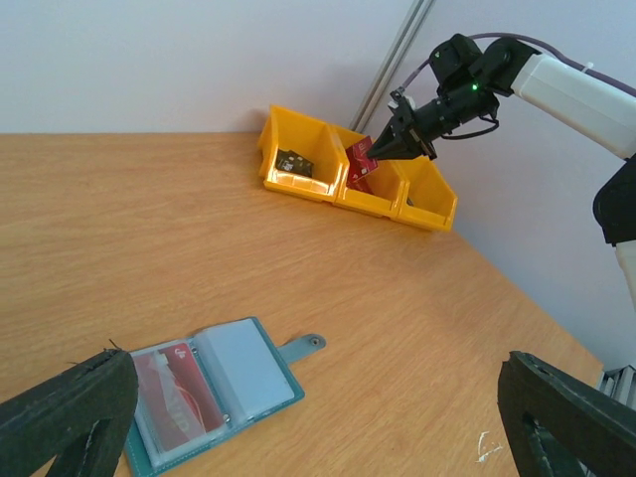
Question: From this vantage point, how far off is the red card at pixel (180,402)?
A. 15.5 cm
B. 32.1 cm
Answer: B.

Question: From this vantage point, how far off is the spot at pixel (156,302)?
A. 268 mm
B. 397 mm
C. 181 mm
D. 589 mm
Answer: B.

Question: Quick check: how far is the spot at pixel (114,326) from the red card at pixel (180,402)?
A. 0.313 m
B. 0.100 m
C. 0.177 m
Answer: B.

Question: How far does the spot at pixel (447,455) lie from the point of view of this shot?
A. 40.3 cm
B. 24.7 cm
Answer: A.

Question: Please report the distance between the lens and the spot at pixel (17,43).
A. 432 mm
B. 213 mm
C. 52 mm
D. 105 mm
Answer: A.

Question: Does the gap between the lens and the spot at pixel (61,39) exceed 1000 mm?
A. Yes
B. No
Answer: B.

